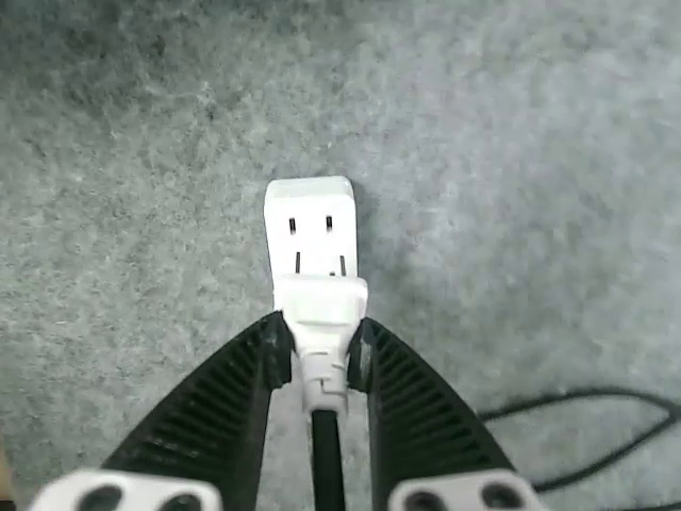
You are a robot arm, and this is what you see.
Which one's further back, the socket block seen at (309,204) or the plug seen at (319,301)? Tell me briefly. Looks like the socket block.
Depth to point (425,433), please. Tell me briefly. 89 millimetres or so.
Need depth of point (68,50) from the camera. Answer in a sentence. It's 154 millimetres away.
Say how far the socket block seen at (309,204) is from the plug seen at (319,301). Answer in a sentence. I get 39 millimetres.
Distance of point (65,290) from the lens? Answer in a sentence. That's 187 millimetres.
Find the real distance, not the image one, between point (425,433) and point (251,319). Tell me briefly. Roughly 121 millimetres in a straight line.
